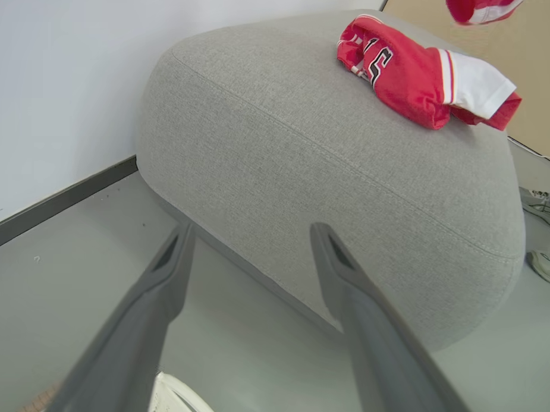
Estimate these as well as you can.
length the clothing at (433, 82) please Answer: 9.5 in.
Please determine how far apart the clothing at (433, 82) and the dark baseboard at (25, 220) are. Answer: 26.3 in.
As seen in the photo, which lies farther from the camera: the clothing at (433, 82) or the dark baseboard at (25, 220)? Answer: The dark baseboard.
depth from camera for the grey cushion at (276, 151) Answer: 13.3 in.
